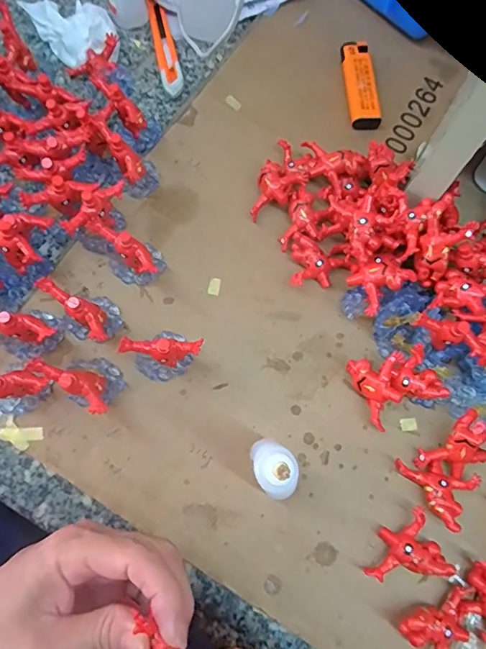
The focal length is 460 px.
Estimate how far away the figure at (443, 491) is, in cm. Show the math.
Opposite edges: (396, 458), (472, 490)
Real size ≈ 5.1 cm
Size in the image = √((472 − 396)² + (490 − 458)²) = 82 px
Distance from the camera = focal length × real size ÷ size in the image = 460 × 5.1 ÷ 82 = 28.6 cm
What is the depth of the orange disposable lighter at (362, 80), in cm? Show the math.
Opposite edges: (352, 41), (367, 130)
Real size ≈ 7.5 cm
Size in the image = √((367 − 352)² + (130 − 41)²) = 90 px
Distance from the camera = focal length × real size ÷ size in the image = 460 × 7.5 ÷ 90 = 38.3 cm
